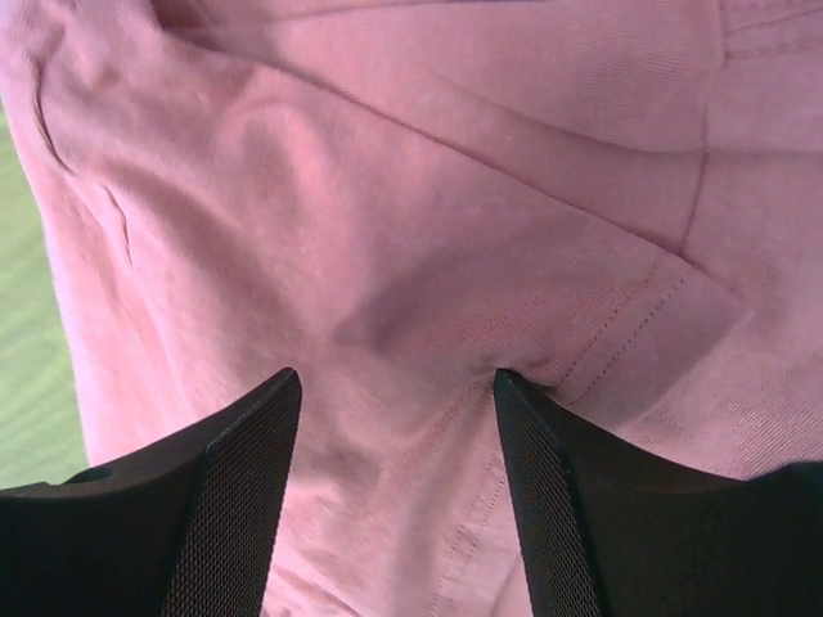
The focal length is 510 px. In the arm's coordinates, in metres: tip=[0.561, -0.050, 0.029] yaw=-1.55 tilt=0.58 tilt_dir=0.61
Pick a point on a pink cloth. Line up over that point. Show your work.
Pink cloth: pixel (395, 199)
Where the gripper would land: (394, 377)
Gap right in the image ≈ -0.001 m
Gap up in the image ≈ 0.051 m
Image right, in the arm's axes = (cos(yaw), sin(yaw)) = (cos(-1.55), sin(-1.55)) = (0.021, -1.000)
Image up, in the arm's axes = (-sin(yaw), cos(yaw)) = (1.000, 0.021)
Move = gap right * image right + gap up * image up = -0.001 * (0.021, -1.000) + 0.051 * (1.000, 0.021) = (0.051, 0.002) m
Target = tip + move = (0.561, -0.050) + (0.051, 0.002) = (0.612, -0.048) m
Length of the move = sqrt(0.051^2 + 0.002^2) = 0.051 m
Lined up before moving (within 0.02 m)? 0.051 >= 0.02, so no
